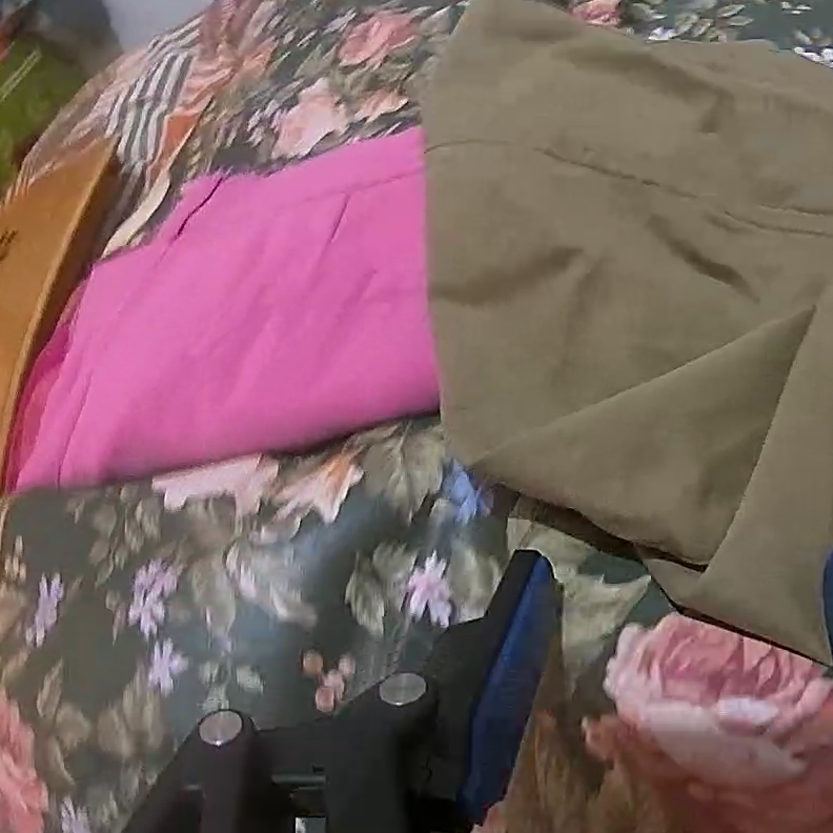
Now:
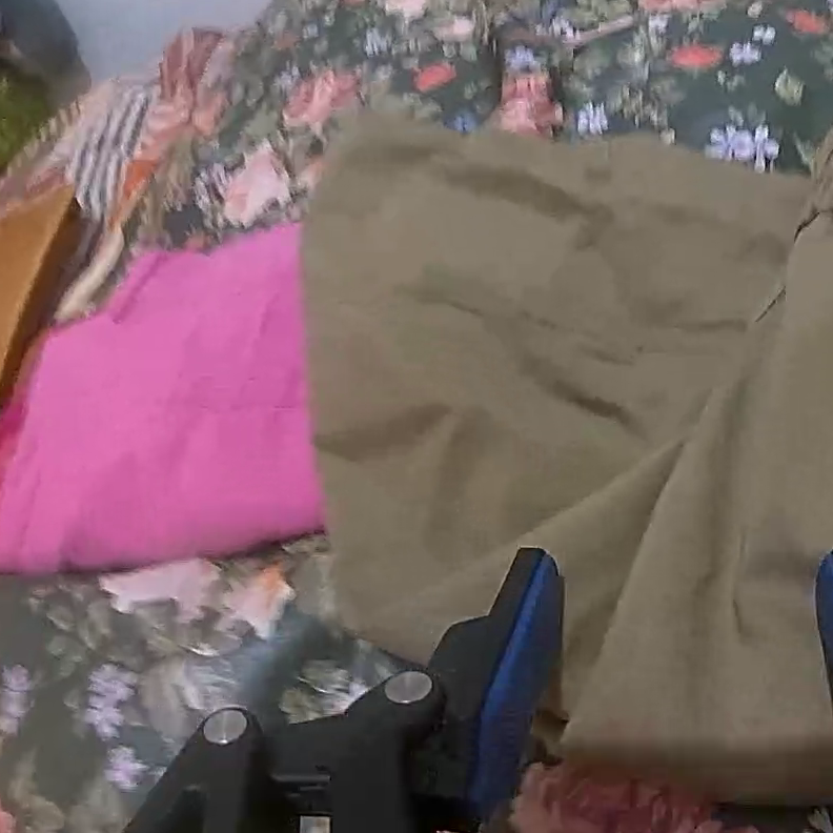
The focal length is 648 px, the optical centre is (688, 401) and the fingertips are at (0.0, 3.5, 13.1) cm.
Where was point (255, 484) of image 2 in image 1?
[324, 375]
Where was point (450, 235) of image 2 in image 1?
[580, 105]
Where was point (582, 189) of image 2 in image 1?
[704, 75]
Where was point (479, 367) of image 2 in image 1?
[611, 223]
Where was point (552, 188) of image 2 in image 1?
[676, 72]
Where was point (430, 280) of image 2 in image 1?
[562, 143]
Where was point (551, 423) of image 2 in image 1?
[680, 280]
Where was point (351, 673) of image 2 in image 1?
[424, 552]
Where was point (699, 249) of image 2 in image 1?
[808, 139]
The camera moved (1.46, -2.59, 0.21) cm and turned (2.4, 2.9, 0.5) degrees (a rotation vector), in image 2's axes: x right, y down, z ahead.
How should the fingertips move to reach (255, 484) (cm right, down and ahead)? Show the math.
In image 1: (324, 375)
Lens distortion: too large to triangulate
Depth by eye ≈ 17.4 cm
Right of the camera ≈ -14.0 cm
Down from the camera ≈ 2.7 cm
Offset = (right, down, depth) − fingertips = (-14.0, 2.7, 17.4) − (0.0, 3.5, 13.1) = (-14.0, -0.8, 4.3) cm
Is that point where the fingertips would close? no
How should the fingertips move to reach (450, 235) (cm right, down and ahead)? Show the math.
In image 1: (580, 105)
Lens distortion: too large to triangulate
Depth by eye ≈ 16.5 cm
Right of the camera ≈ -6.5 cm
Down from the camera ≈ -4.6 cm
Offset = (right, down, depth) − fingertips = (-6.5, -4.6, 16.5) − (0.0, 3.5, 13.1) = (-6.5, -8.1, 3.4) cm
Is that point where the fingertips would close? no
